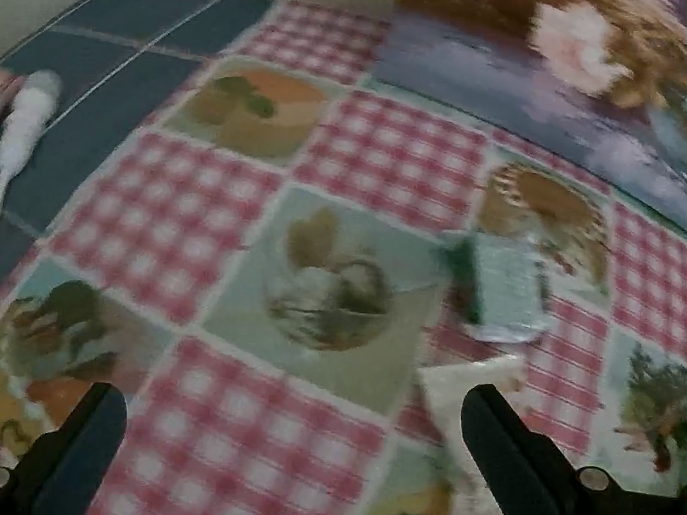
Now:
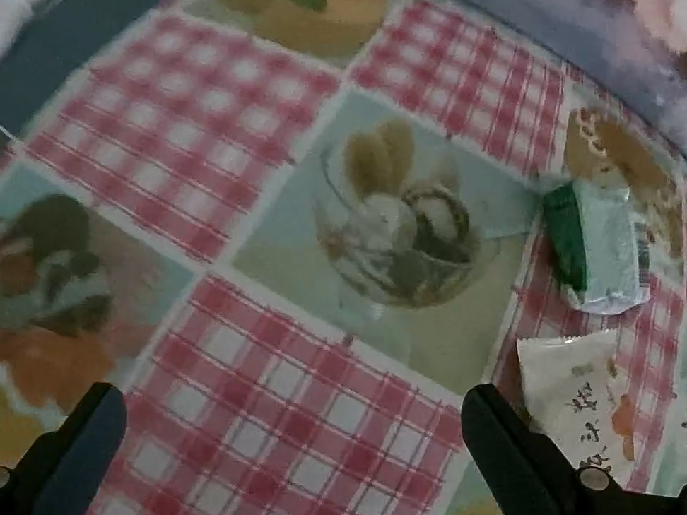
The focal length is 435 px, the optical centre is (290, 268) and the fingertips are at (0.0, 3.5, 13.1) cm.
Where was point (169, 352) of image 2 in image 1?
[158, 390]
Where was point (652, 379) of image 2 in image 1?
[573, 393]
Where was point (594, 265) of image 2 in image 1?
[490, 303]
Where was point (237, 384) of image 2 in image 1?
[207, 411]
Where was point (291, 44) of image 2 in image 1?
[245, 150]
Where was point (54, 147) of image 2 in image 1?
[69, 243]
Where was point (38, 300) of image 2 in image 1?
[64, 357]
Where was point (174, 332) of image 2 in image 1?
[161, 376]
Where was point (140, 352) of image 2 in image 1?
[138, 390]
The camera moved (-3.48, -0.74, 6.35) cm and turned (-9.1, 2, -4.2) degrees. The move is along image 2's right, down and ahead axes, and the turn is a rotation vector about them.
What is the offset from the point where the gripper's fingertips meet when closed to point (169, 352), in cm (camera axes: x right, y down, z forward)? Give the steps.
Match in image 1: (158, 390)
Lens distortion: too large to triangulate
Depth ≈ 15.8 cm
Right of the camera ≈ -4.6 cm
Down from the camera ≈ 3.2 cm
From the fingertips = (right, down, depth) − fingertips = (-4.6, 3.2, 15.8) − (0.0, 3.5, 13.1) = (-4.6, -0.3, 2.7) cm
Between the fingers? no
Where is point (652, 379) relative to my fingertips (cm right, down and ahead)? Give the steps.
Match in image 1: (573, 393)
Lens distortion: too large to triangulate
Depth ≈ 16.6 cm
Right of the camera ≈ 19.3 cm
Down from the camera ≈ 5.9 cm
From the fingertips = (right, down, depth) − fingertips = (19.3, 5.9, 16.6) − (0.0, 3.5, 13.1) = (19.3, 2.4, 3.5) cm
Between the fingers? no
